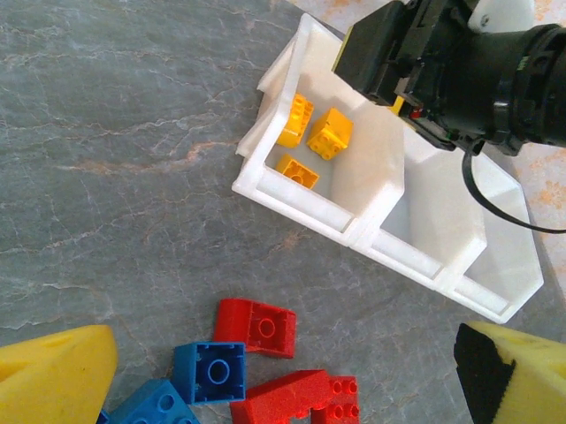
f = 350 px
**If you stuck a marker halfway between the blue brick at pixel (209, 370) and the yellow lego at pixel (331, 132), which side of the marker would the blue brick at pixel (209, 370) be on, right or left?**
left

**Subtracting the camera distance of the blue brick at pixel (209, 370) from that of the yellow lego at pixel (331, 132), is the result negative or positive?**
positive

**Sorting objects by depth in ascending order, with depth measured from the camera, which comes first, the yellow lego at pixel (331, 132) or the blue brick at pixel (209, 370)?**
the blue brick

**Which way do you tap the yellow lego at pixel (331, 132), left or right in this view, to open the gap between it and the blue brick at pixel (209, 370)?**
right

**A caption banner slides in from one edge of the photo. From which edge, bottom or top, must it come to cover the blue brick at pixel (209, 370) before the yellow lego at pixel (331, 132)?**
bottom

